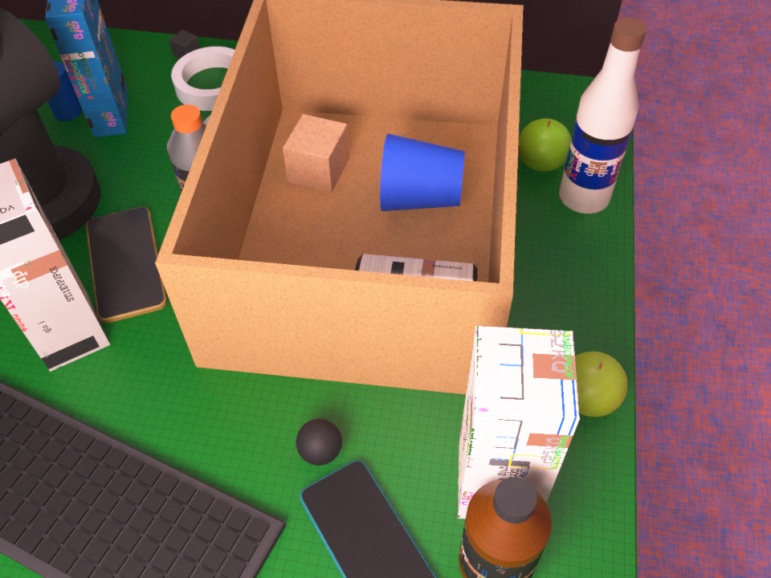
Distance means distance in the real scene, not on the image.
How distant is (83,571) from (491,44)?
26.99 inches

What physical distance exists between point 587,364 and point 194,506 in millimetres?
378

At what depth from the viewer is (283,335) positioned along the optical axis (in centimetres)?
74.2

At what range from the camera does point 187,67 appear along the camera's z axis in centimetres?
106.8

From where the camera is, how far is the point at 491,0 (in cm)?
141.2

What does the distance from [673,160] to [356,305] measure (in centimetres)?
139.3

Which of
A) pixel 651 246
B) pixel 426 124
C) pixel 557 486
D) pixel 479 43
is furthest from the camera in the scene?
pixel 651 246

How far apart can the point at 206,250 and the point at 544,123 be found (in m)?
0.424

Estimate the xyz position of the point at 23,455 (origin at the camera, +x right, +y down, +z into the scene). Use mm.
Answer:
(-334, 154, 736)

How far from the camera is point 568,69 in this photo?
4.916ft

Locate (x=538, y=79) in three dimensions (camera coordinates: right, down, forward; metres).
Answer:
(0.205, -0.280, 1.070)

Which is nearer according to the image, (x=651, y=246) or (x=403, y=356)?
(x=403, y=356)

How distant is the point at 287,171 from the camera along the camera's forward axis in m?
0.943

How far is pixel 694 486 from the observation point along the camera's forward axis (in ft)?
4.542

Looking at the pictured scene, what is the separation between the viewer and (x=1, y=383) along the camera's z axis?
78.6cm

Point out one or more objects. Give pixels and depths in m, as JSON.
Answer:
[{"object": "box", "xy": [517, 409], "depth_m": 0.551}, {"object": "ball", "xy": [319, 441], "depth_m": 0.715}]

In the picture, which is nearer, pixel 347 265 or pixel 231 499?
pixel 231 499

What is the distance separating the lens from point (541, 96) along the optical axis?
1.049m
